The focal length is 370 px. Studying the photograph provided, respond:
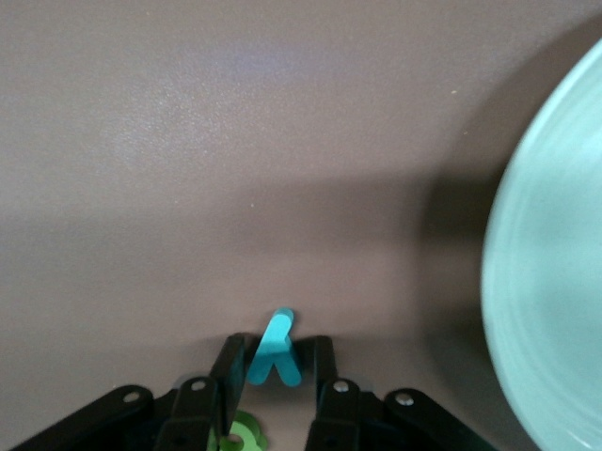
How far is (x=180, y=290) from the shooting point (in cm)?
15.7

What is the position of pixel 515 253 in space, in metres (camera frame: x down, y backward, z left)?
(0.009, -0.130, -0.076)

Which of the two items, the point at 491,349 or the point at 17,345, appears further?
the point at 17,345

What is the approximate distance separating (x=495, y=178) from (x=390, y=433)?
0.320 feet

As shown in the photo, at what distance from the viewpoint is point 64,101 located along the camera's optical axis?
0.146 meters

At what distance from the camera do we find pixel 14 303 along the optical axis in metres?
0.164

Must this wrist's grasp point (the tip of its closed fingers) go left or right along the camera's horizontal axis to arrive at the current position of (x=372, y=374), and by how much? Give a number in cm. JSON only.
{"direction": "right", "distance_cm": 4.1}

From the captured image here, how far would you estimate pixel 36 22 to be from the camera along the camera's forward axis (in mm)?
141

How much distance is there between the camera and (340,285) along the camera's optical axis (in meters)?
0.150

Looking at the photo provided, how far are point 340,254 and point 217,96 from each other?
0.079m

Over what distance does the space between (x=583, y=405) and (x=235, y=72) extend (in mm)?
188

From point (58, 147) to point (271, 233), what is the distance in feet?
0.312

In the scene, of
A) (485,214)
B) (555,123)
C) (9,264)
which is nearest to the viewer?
(555,123)

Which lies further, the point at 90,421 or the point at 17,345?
the point at 17,345

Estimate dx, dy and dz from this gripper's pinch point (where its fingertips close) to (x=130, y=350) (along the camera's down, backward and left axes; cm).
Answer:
(-0.3, 0.0, 6.8)

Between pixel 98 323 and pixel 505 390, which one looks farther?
pixel 98 323

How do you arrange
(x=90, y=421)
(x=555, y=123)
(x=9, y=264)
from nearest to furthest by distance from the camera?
(x=90, y=421)
(x=555, y=123)
(x=9, y=264)

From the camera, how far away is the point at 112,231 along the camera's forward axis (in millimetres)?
154

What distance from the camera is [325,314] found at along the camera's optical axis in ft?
0.503

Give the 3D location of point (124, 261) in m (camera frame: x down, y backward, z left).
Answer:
(0.015, -0.156, 0.077)

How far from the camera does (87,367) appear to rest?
16.7 centimetres

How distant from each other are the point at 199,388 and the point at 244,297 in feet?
0.153

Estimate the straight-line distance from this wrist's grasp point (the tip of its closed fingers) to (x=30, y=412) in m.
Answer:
0.125

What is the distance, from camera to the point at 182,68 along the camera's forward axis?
140 millimetres

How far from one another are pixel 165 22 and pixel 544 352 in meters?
0.193

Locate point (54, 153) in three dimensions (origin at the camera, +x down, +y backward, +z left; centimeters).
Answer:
(-3.1, -15.0, 10.4)

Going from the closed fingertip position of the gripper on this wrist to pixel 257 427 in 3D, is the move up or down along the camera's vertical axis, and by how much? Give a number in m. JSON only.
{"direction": "down", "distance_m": 0.031}
